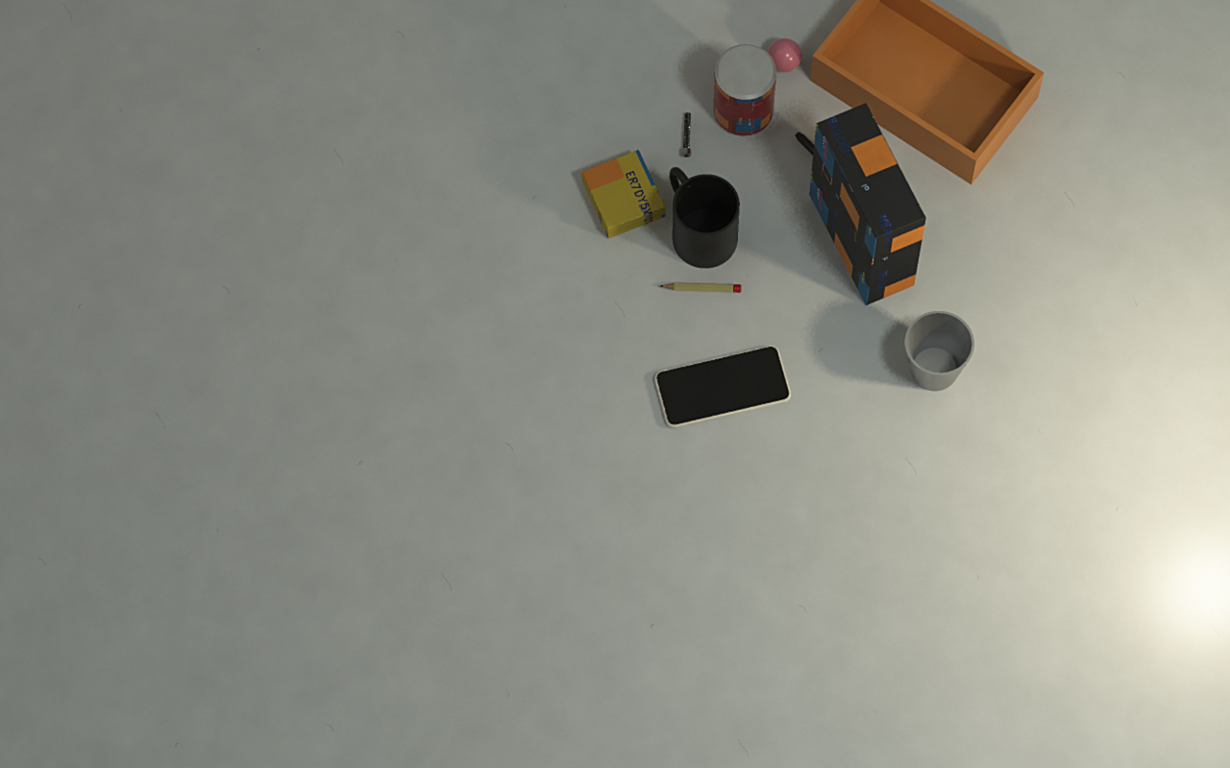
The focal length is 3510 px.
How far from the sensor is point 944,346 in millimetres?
4172

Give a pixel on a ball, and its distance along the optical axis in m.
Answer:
[785, 55], 4.283 m

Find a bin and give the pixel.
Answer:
(928, 80)

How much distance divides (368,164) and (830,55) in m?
0.581

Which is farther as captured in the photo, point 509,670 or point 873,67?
point 873,67

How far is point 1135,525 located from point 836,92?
65.1cm

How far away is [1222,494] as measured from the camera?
13.497 ft

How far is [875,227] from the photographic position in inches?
158.36

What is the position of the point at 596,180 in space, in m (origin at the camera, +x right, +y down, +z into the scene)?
(-0.023, -0.245, 4.236)

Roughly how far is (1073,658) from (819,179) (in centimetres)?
64.2

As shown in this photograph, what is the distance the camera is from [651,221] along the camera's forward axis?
13.927 feet

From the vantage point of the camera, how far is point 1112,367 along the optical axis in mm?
4174

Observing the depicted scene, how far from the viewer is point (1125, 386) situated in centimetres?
416.5

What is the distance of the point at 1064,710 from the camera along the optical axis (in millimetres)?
4021

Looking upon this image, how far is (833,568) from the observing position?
408.6 centimetres

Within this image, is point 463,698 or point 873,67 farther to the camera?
point 873,67

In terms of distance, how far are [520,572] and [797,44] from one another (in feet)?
2.453

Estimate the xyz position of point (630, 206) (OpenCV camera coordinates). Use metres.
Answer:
(0.019, -0.213, 4.224)
